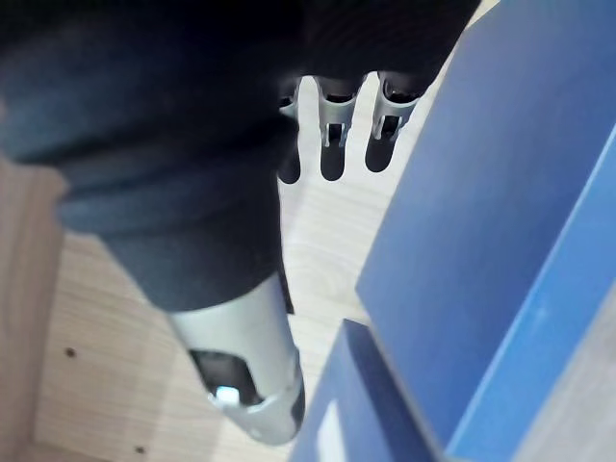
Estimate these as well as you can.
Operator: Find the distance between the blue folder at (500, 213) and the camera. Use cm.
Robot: The blue folder at (500, 213) sits about 16.1 centimetres away.
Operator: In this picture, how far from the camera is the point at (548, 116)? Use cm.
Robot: Maybe 14.8 centimetres.
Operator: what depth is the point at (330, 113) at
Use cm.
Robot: That's 13.5 centimetres.
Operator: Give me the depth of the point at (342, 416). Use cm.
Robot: It's roughly 28.3 centimetres from the lens.
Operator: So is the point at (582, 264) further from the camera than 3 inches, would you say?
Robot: yes
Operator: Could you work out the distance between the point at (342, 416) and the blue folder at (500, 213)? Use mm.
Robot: Roughly 232 millimetres.
